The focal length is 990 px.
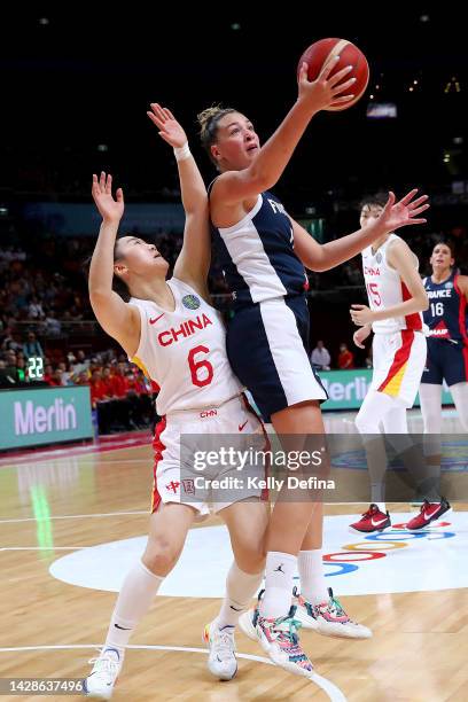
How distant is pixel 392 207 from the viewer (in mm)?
4105

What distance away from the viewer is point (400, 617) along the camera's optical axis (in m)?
4.24

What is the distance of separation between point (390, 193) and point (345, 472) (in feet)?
18.5

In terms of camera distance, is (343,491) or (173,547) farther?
(343,491)

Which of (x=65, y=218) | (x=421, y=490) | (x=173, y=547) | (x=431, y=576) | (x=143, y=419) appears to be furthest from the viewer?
(x=65, y=218)

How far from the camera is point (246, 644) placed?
410cm

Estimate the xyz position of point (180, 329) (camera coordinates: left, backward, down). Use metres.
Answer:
(0.20, -3.73, -0.08)

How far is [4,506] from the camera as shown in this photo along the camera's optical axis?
877 centimetres

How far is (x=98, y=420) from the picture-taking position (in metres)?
16.5

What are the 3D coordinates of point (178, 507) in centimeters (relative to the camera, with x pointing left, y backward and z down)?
(20, -353, 56)

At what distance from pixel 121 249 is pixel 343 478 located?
17.7 feet

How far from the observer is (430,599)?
4574 millimetres

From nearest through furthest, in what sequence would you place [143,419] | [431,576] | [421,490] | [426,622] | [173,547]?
[173,547] < [426,622] < [431,576] < [421,490] < [143,419]

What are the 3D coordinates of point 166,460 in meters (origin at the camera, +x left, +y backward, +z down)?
(0.25, -3.63, 0.40)

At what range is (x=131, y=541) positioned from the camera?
6523 mm

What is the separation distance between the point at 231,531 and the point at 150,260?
3.55 feet

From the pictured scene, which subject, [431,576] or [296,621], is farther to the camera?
[431,576]

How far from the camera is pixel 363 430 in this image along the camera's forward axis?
6281 millimetres

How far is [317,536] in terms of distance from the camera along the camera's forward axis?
398 centimetres

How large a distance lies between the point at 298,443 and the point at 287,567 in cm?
45

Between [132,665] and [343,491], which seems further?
[343,491]

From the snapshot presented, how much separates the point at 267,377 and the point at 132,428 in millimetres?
13730

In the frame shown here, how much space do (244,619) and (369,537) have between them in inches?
96.1
